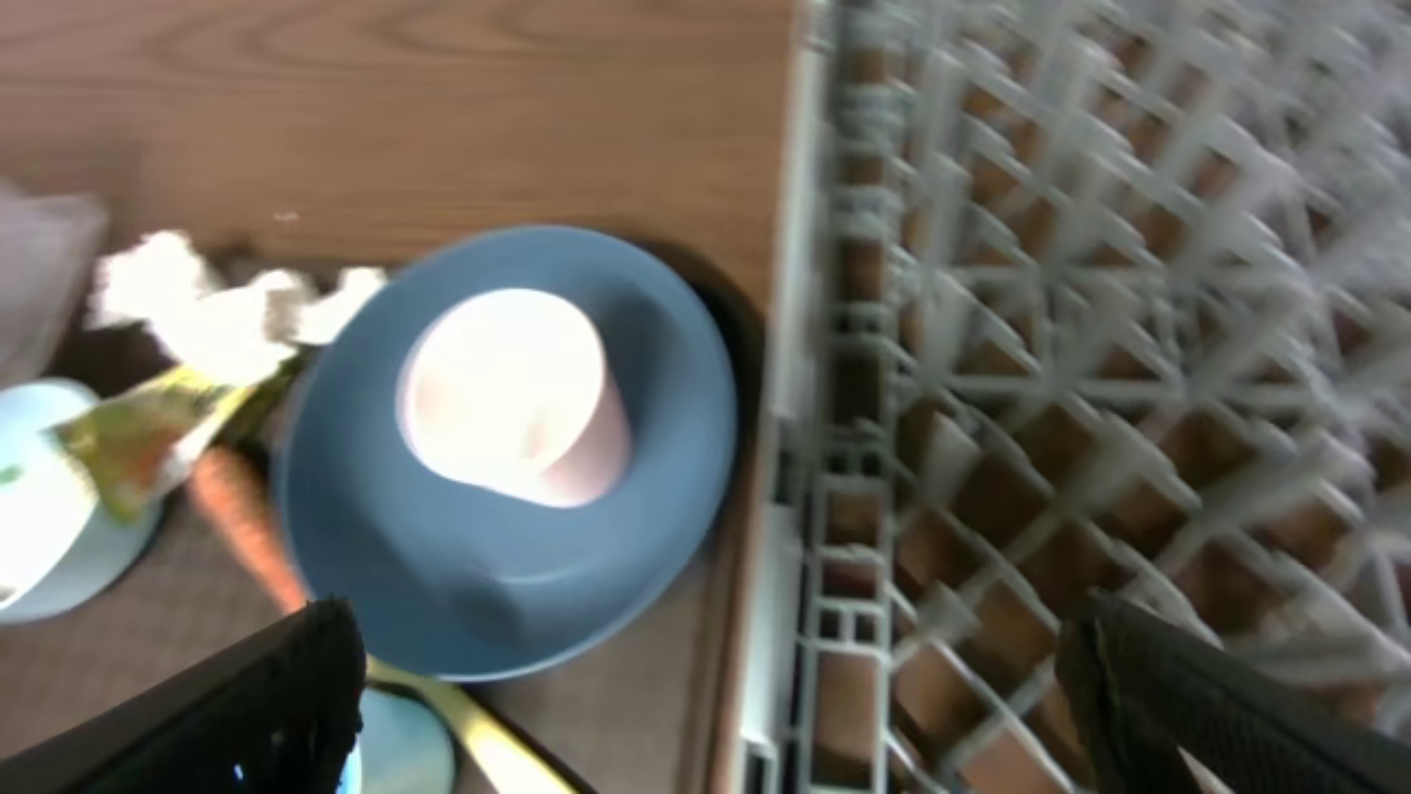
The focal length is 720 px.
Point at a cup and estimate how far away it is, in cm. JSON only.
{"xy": [512, 420], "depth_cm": 25.7}
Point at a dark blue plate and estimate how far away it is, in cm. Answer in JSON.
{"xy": [492, 583], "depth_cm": 32.3}
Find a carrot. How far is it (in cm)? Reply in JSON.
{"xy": [228, 488], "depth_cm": 33.9}
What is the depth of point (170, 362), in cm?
40.7
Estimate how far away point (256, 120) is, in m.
0.483
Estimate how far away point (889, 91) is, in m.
0.378
